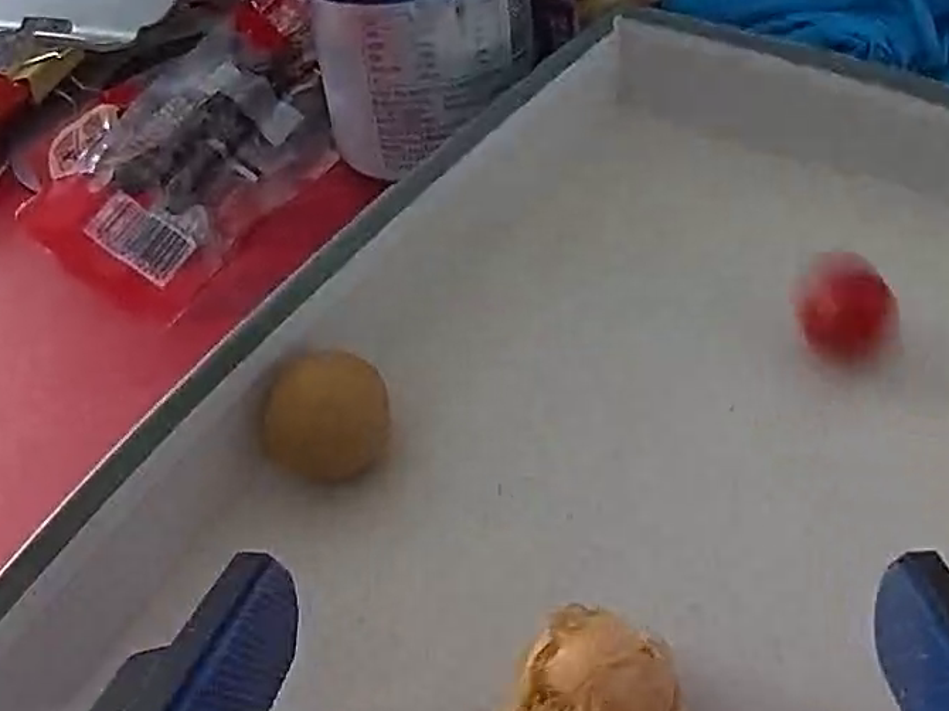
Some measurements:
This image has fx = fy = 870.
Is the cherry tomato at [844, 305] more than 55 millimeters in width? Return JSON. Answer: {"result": false}
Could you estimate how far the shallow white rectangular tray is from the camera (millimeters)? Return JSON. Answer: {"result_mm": 183}
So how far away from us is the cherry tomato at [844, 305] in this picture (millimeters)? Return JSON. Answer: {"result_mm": 188}
